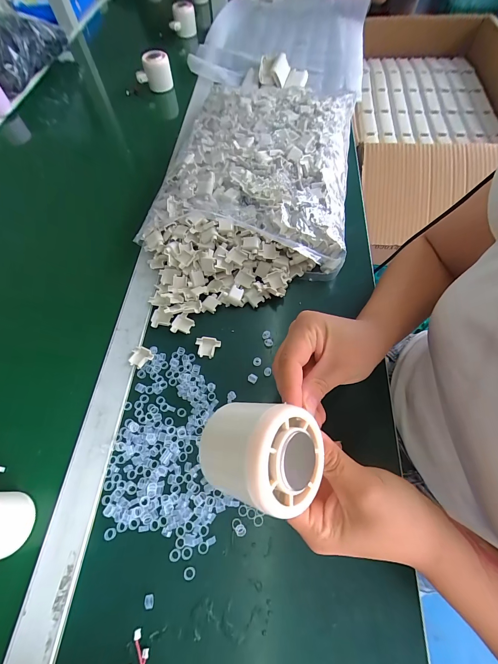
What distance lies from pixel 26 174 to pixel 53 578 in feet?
3.024

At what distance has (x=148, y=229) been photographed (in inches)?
15.68

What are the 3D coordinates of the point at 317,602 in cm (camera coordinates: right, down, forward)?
(5.9, 23.1, 24.3)

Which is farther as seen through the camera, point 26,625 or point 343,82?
point 343,82

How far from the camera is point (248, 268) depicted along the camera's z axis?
393 millimetres

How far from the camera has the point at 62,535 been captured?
267 millimetres

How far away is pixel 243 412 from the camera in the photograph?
0.183m

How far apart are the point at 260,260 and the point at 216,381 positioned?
0.174m

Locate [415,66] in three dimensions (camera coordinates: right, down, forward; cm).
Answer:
(54.0, -86.0, 92.7)

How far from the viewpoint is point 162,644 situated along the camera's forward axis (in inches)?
9.19

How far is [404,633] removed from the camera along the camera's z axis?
231mm

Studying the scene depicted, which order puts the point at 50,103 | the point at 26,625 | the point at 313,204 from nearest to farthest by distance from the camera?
the point at 26,625 < the point at 313,204 < the point at 50,103

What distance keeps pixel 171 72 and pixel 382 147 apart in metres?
0.496

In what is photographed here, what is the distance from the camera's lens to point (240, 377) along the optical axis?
1.098 ft

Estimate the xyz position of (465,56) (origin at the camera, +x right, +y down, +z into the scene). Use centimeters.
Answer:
(68.5, -87.3, 90.5)

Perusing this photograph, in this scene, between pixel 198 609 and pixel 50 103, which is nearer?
pixel 198 609

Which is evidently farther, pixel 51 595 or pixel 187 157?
pixel 187 157

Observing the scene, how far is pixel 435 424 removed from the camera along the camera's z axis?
294 millimetres

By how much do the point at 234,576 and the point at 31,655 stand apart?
0.171 meters

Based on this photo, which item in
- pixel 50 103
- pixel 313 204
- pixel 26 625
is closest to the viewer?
pixel 26 625

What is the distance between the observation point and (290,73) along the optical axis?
2.256 ft

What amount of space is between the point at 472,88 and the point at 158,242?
107.9 cm

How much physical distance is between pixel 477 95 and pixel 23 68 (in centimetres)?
118.5
